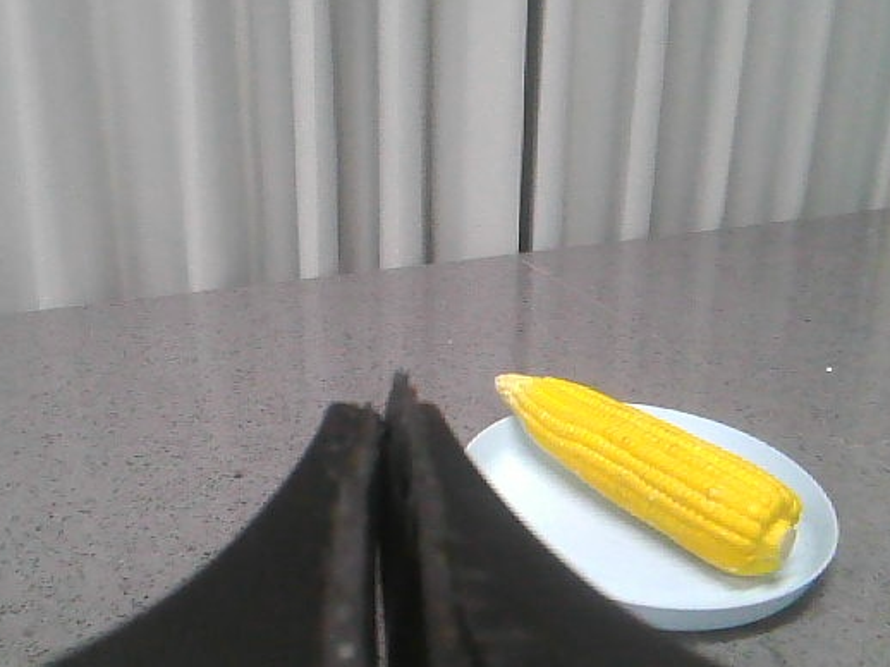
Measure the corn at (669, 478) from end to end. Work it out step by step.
True size: about 18.1 cm
Edges: (497, 379), (790, 547)
Size in pixels = sqrt((790 - 497)^2 + (547 - 379)^2) = 338 px
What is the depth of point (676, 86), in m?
0.924
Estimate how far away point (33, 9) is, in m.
0.690
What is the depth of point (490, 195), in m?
0.883
